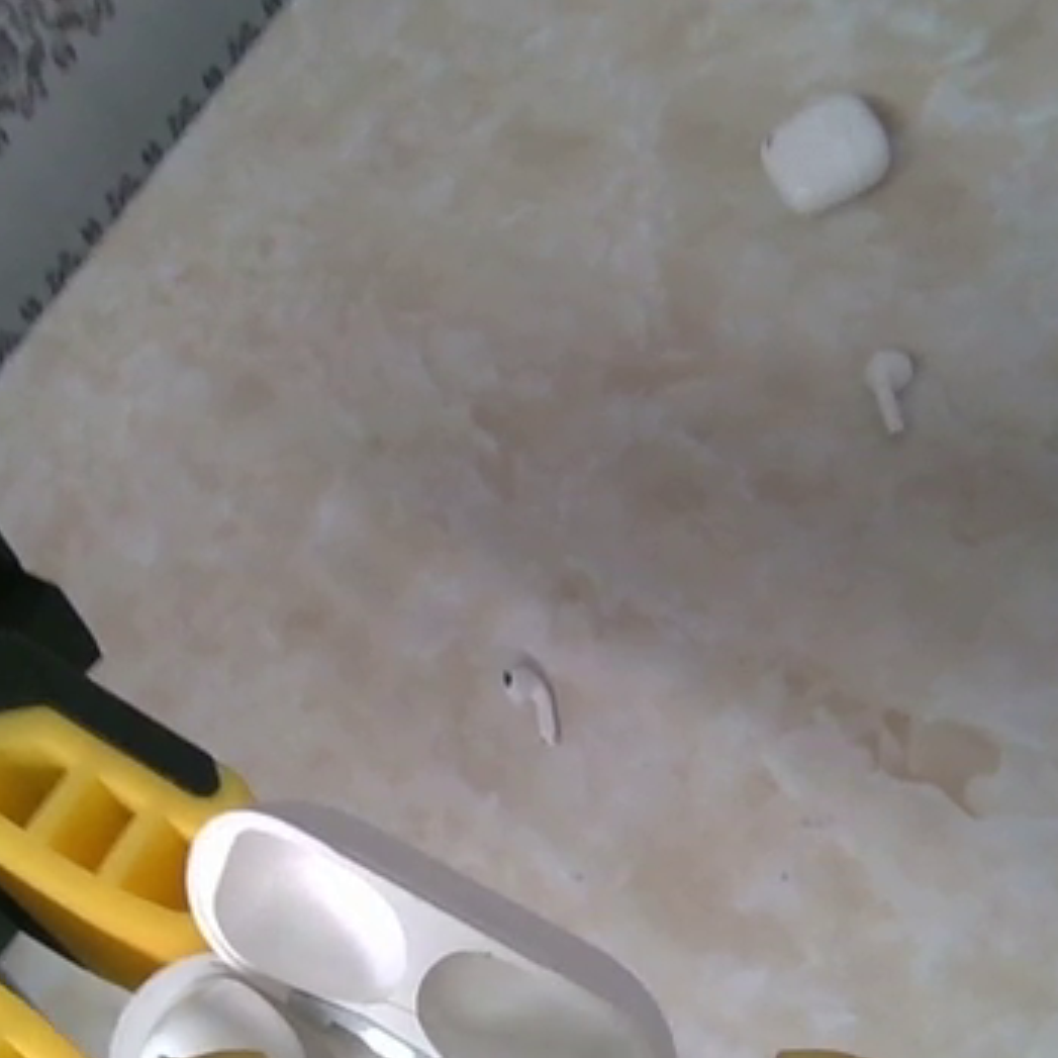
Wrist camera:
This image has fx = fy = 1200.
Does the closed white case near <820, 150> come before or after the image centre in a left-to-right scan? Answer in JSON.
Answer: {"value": "after"}
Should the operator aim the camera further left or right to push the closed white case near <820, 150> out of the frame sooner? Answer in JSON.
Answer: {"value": "left"}
